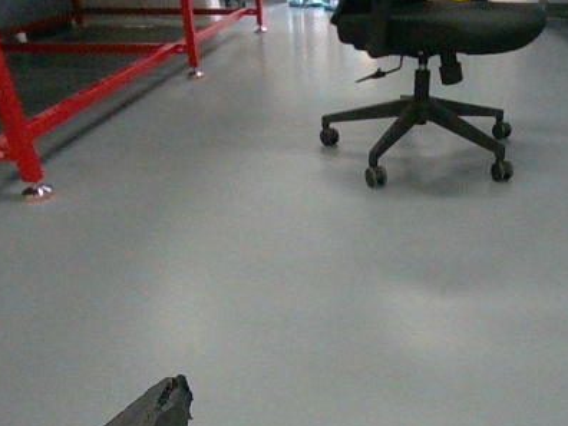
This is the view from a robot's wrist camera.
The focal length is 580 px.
the spot at (472, 200) depth estimate = 5 ft
the spot at (451, 293) range from camera = 4 ft
the spot at (451, 124) distance to camera = 6 ft
distance camera to the spot at (383, 10) = 5 ft
